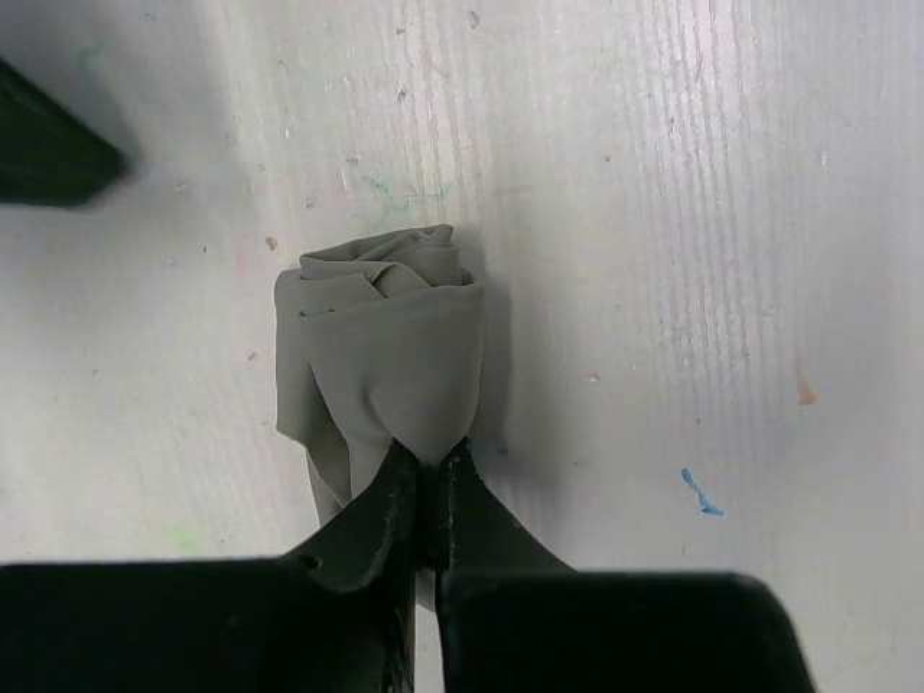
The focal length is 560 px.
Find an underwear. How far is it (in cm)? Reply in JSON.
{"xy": [383, 348], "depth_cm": 12.3}
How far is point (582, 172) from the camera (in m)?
0.133
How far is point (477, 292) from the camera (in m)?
0.125
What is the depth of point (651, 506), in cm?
15.1
